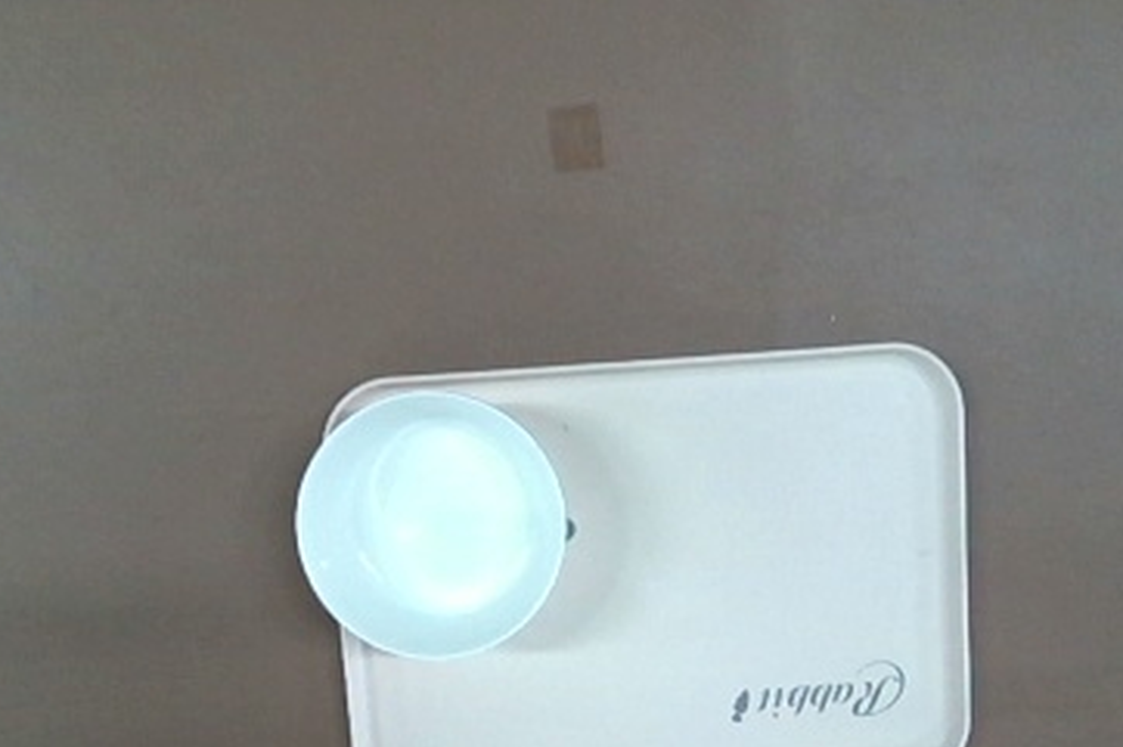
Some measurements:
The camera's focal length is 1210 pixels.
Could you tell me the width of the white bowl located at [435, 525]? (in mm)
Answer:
I'd put it at 121 millimetres.
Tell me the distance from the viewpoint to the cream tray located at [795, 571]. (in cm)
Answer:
It's roughly 59.2 centimetres from the lens.
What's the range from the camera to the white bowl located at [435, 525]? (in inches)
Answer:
Close to 22.5 inches.
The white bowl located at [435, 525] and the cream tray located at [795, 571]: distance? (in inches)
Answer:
I get 7.0 inches.
